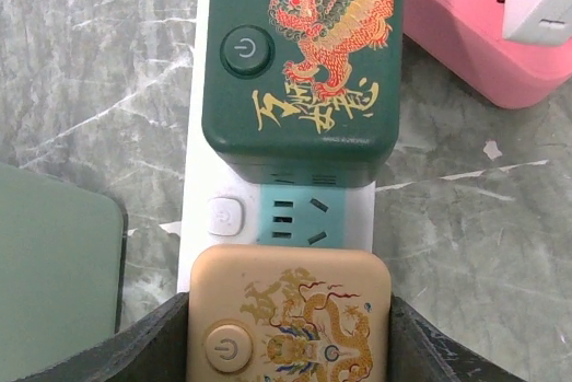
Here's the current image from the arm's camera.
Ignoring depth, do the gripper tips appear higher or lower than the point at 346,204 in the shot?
lower

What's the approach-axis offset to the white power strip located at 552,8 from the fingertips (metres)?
0.048 m

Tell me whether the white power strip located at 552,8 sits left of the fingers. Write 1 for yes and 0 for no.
0

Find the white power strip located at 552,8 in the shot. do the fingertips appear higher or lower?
lower

